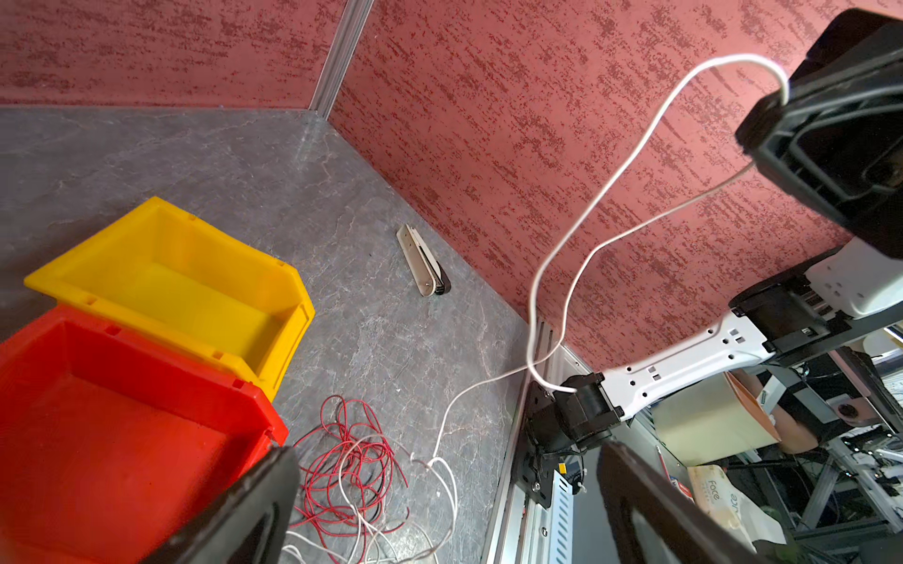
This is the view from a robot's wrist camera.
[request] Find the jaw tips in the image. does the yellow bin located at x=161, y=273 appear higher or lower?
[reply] Higher
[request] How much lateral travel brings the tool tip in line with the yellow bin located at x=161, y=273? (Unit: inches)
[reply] Left by 12 inches
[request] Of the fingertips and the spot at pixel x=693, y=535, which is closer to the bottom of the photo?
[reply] The spot at pixel x=693, y=535
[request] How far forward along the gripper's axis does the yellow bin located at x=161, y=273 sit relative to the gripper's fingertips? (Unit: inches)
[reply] 10 inches
